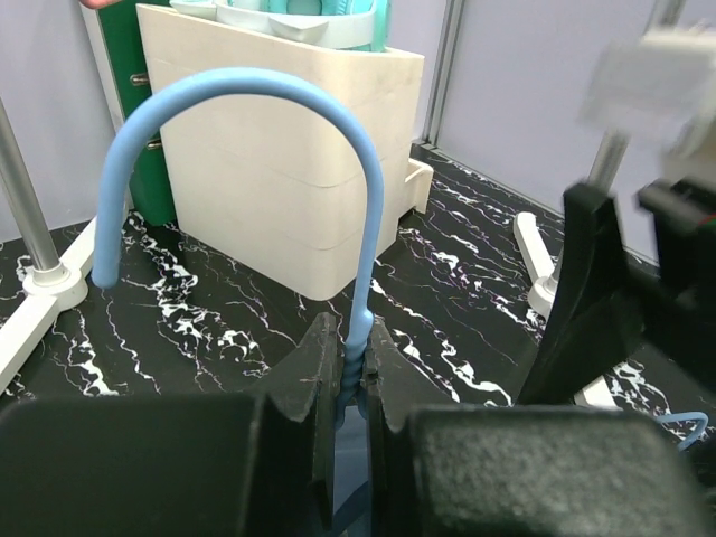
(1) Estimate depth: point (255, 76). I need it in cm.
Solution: 7.6 cm
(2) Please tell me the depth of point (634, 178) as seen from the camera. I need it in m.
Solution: 0.712 m
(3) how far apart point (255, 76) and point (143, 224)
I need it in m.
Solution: 0.623 m
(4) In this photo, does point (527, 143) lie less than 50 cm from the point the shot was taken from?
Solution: nope
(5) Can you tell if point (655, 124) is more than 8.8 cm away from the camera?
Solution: yep
